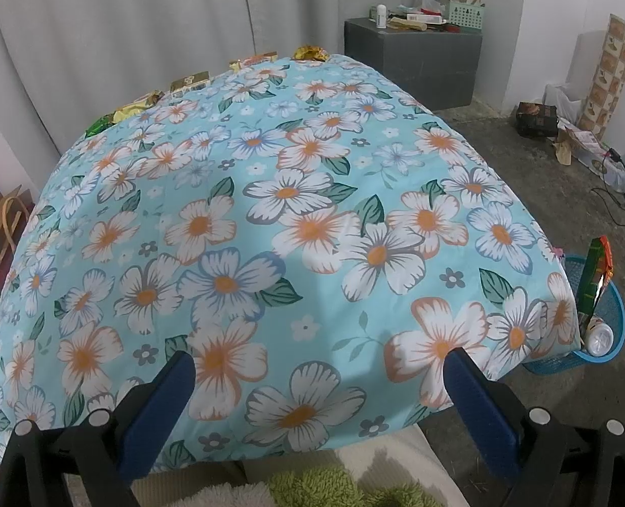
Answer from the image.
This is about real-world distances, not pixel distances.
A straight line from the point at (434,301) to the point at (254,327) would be 11.1 cm long.
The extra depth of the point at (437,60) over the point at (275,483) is 88.1 cm.
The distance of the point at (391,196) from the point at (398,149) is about 7.0 cm.
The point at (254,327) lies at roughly 18.0 cm from the camera.
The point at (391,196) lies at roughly 24.2 cm from the camera.
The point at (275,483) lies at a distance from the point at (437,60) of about 138.5 cm.
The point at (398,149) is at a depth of 28.2 cm.
